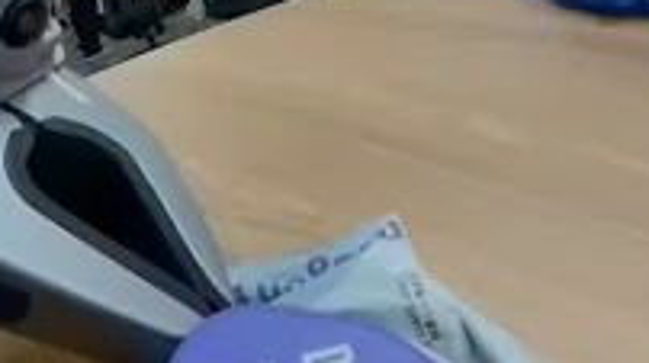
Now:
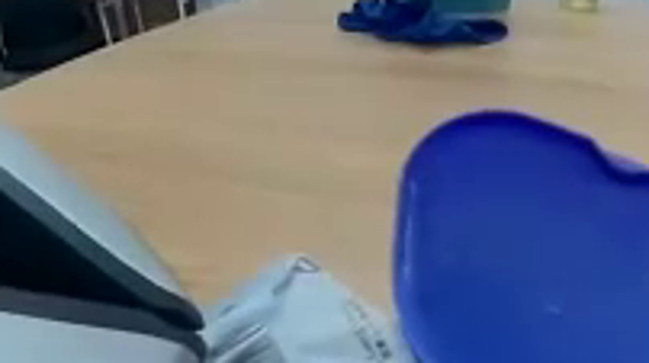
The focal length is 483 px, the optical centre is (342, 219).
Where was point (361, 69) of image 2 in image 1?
[535, 38]
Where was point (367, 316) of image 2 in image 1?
[425, 294]
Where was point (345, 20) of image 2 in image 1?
out of view
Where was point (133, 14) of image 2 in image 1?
out of view
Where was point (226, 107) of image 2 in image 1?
[387, 67]
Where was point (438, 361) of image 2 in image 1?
moved
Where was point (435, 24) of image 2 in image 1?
out of view
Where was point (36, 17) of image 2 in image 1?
out of view
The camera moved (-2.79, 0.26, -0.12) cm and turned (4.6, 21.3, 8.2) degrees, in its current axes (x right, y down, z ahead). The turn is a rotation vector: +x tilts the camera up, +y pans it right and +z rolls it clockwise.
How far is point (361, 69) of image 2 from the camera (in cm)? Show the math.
In image 1: (535, 38)
Lens distortion: too large to triangulate
Depth by eye ≈ 43.5 cm
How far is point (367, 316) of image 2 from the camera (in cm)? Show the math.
In image 1: (425, 294)
Lens distortion: small
With the camera's turn undone = (425, 294) rotated by (-4.6, -21.3, -8.2) degrees = (257, 335)
Disparity in x = 257 - 367 = -110 px
Pixels from centre = 257 - 342 = -85 px
Depth = (focal length × move right - pixels from centre × move ahead) / disparity = (483 × (-2.79) - (-85) × (-0.12)) / (-110) = (-1347.57 - 10.2) / (-110) = -1357.77 / (-110) = 12.3 cm
